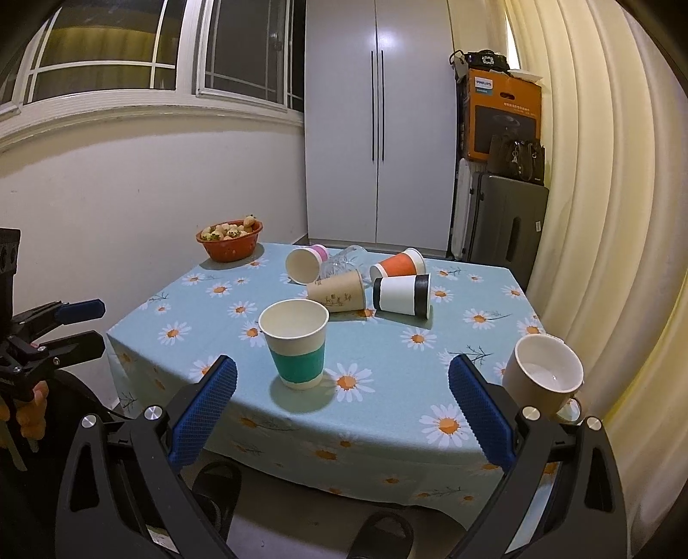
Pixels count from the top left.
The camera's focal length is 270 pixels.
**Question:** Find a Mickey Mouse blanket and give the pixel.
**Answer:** Not in the image.

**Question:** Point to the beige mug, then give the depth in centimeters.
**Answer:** 543,374, 25.4 centimeters

